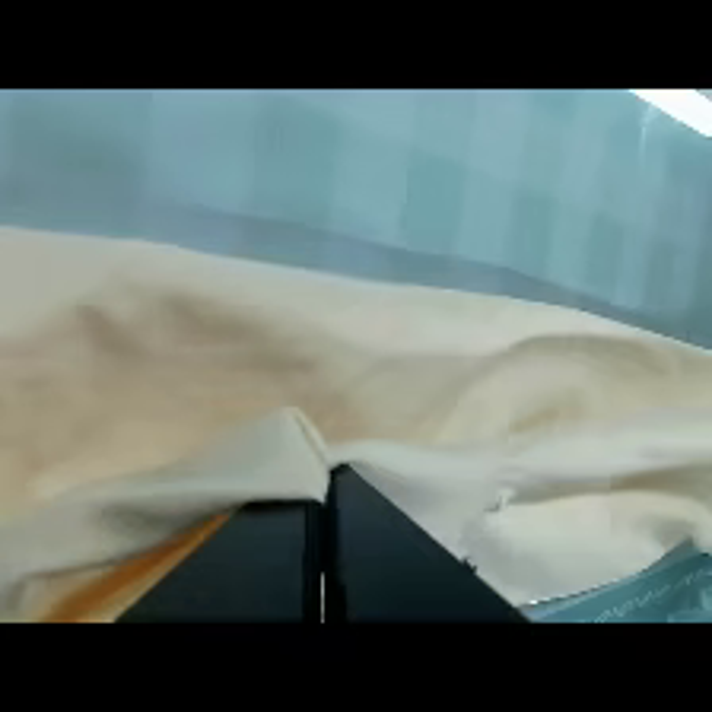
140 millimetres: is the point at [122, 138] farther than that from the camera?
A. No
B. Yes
B. Yes
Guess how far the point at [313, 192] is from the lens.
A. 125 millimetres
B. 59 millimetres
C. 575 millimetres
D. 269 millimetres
D. 269 millimetres
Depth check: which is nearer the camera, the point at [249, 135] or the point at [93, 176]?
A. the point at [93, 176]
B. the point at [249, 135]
A. the point at [93, 176]
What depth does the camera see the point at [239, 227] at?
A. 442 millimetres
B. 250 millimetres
B. 250 millimetres
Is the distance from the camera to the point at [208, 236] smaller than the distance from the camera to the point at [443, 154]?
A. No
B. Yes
B. Yes
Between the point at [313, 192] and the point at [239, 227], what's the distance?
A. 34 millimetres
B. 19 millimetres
A. 34 millimetres
